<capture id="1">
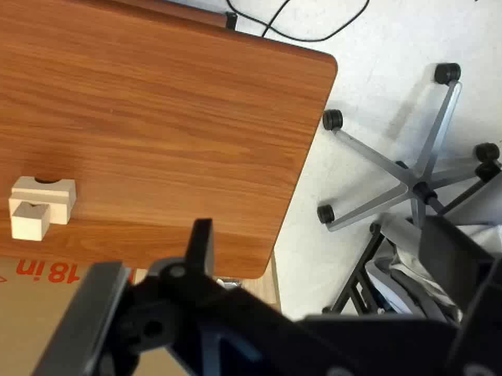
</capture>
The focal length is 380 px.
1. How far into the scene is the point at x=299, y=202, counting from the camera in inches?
approx. 58.8 inches
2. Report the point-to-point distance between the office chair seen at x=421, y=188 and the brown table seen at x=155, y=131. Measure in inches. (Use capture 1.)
approx. 40.3 inches
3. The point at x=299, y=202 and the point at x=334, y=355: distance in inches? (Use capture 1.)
approx. 56.4 inches
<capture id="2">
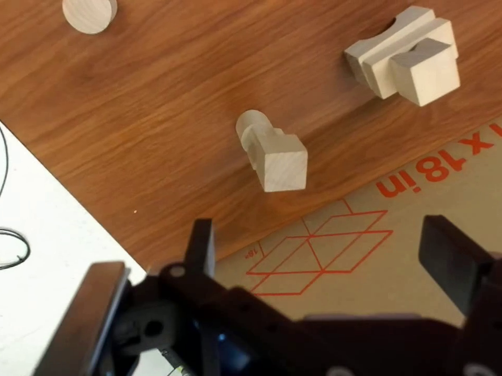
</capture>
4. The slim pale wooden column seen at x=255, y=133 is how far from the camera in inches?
approx. 11.3 inches
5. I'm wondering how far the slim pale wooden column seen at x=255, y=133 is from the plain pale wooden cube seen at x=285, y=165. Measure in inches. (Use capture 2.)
approx. 2.1 inches
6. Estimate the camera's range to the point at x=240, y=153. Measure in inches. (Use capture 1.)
approx. 18.6 inches
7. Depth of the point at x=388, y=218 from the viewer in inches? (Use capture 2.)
approx. 14.1 inches
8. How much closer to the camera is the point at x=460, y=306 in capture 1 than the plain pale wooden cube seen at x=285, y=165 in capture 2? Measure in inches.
4.4 inches
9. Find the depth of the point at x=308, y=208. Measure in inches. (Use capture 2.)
approx. 14.9 inches
